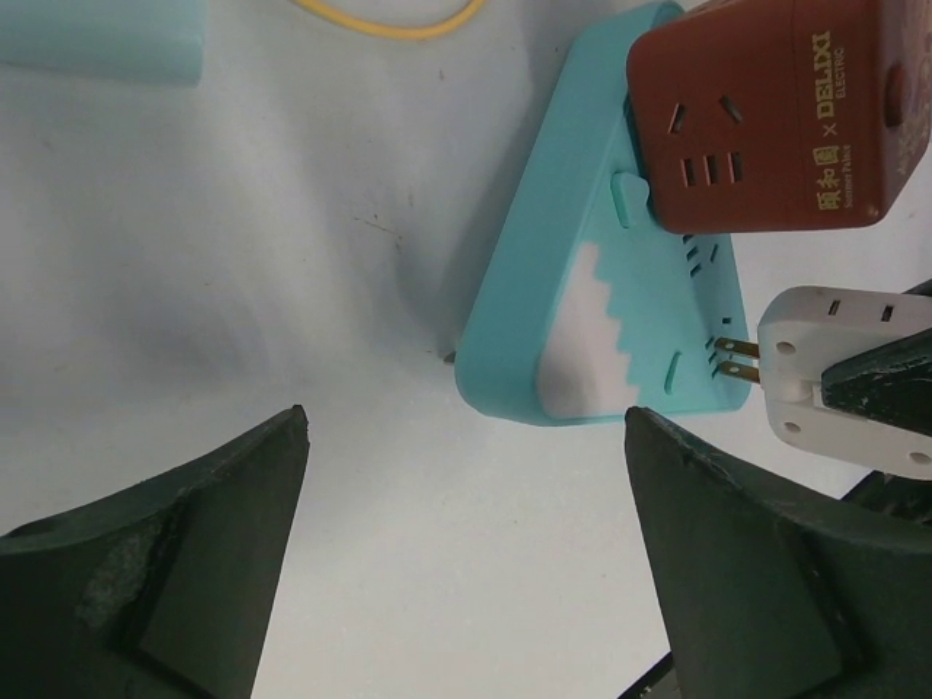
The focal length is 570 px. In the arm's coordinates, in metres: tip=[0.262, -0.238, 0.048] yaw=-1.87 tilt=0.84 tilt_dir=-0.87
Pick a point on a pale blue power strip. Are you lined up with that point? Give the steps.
Pale blue power strip: pixel (603, 309)
Spot straight below the gripper: (400, 387)
Error right in the picture ≈ 0.042 m
Error up in the picture ≈ 0.028 m
Picture right, in the arm's axes = (cos(yaw), sin(yaw)) = (cos(-1.87), sin(-1.87)) = (-0.295, -0.956)
Picture up, in the arm's axes = (-sin(yaw), cos(yaw)) = (0.956, -0.295)
Move = error right * picture right + error up * picture up = 0.042 * (-0.295, -0.956) + 0.028 * (0.956, -0.295) = (0.014, -0.048) m
Goal = tip + move = (0.262, -0.238) + (0.014, -0.048) = (0.276, -0.286) m
Length of the move = sqrt(0.014^2 + (-0.048)^2) = 0.050 m
Lined up (within 0.02 m)? 0.050 >= 0.02, so no
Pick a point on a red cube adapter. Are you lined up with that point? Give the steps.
Red cube adapter: pixel (781, 109)
Spot straight below the gripper: (400, 387)
Error right in the picture ≈ 0.060 m
Error up in the picture ≈ 0.076 m
Picture right, in the arm's axes = (cos(yaw), sin(yaw)) = (cos(-1.87), sin(-1.87)) = (-0.295, -0.956)
Picture up, in the arm's axes = (-sin(yaw), cos(yaw)) = (0.956, -0.295)
Move = error right * picture right + error up * picture up = 0.060 * (-0.295, -0.956) + 0.076 * (0.956, -0.295) = (0.055, -0.080) m
Goal = tip + move = (0.262, -0.238) + (0.055, -0.080) = (0.317, -0.318) m
Length of the move = sqrt(0.055^2 + (-0.080)^2) = 0.097 m
Lined up (within 0.02 m)? 0.097 >= 0.02, so no
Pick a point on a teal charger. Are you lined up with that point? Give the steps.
Teal charger: pixel (127, 40)
Spot straight below the gripper: (400, 387)
Error right in the picture ≈ -0.067 m
Error up in the picture ≈ 0.088 m
Picture right, in the arm's axes = (cos(yaw), sin(yaw)) = (cos(-1.87), sin(-1.87)) = (-0.295, -0.956)
Picture up, in the arm's axes = (-sin(yaw), cos(yaw)) = (0.956, -0.295)
Move = error right * picture right + error up * picture up = -0.067 * (-0.295, -0.956) + 0.088 * (0.956, -0.295) = (0.104, 0.038) m
Goal = tip + move = (0.262, -0.238) + (0.104, 0.038) = (0.366, -0.200) m
Length of the move = sqrt(0.104^2 + 0.038^2) = 0.111 m
Lined up (within 0.02 m)? 0.111 >= 0.02, so no
